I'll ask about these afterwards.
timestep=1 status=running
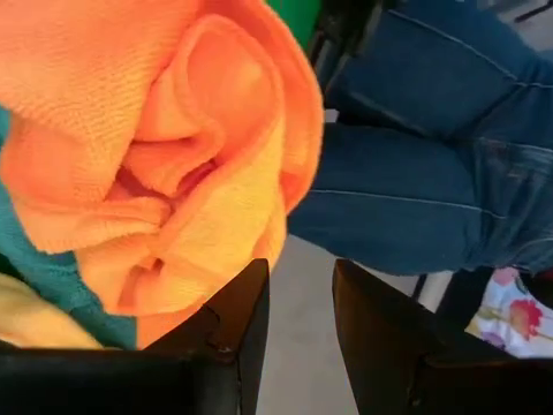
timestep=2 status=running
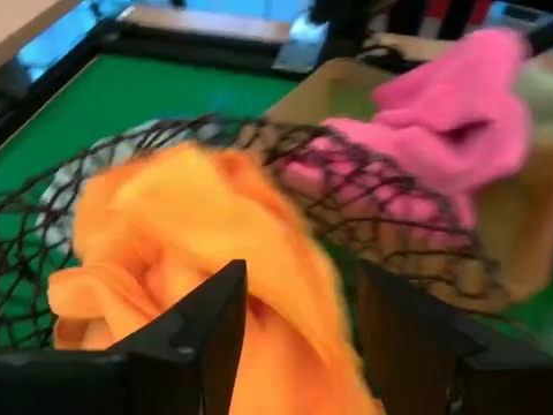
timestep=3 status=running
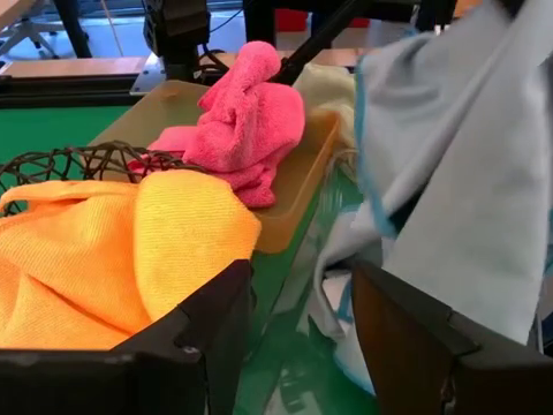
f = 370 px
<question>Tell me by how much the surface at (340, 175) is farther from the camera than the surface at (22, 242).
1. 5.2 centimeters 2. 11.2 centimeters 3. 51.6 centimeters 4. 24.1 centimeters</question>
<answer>4</answer>
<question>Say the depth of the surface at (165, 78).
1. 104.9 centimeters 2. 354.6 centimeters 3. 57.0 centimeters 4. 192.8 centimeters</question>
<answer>3</answer>
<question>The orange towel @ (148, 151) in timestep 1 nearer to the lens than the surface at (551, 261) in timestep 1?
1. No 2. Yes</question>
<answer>2</answer>
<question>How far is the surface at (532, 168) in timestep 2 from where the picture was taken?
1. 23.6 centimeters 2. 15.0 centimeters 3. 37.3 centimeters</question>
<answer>3</answer>
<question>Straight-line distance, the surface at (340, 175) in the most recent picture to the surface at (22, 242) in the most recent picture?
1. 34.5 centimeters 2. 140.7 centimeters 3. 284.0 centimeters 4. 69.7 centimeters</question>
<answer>1</answer>
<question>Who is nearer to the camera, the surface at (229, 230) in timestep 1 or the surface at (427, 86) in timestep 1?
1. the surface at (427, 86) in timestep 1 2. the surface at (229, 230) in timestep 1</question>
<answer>2</answer>
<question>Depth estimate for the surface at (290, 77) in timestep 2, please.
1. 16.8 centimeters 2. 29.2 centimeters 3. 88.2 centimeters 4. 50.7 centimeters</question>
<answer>4</answer>
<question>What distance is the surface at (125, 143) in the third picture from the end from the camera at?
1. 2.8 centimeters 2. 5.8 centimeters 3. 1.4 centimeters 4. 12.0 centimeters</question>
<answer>4</answer>
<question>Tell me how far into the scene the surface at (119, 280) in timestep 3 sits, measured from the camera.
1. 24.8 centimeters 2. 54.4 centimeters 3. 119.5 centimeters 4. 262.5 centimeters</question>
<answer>1</answer>
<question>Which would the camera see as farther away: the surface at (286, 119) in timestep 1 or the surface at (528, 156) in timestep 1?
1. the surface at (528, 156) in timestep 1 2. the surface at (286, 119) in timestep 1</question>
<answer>1</answer>
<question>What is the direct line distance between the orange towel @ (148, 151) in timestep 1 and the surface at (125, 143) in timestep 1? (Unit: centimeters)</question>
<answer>1.2 centimeters</answer>
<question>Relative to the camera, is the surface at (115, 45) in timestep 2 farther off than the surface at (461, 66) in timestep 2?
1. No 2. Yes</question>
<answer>2</answer>
